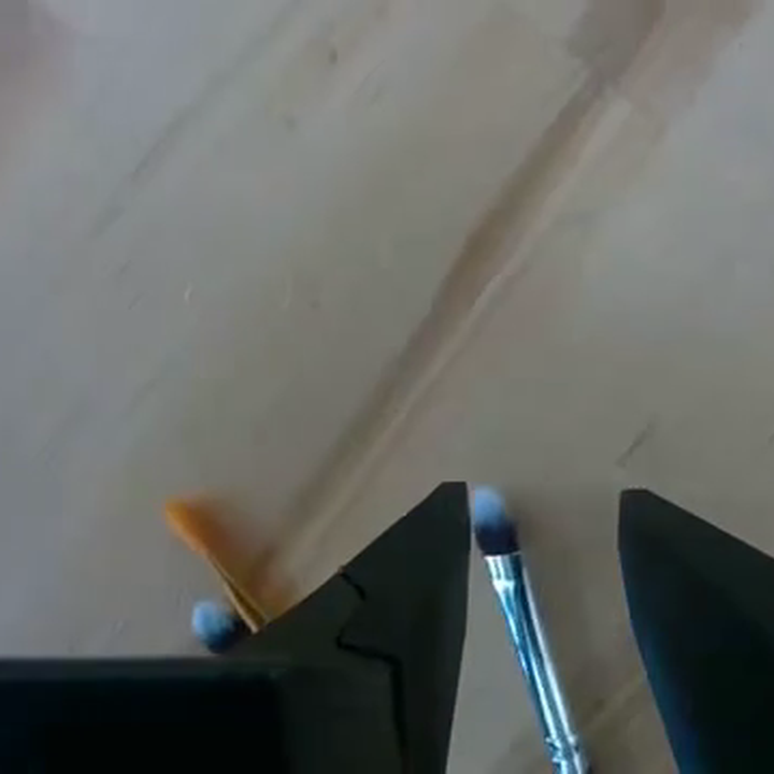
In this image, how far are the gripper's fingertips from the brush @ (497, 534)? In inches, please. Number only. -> 0.5
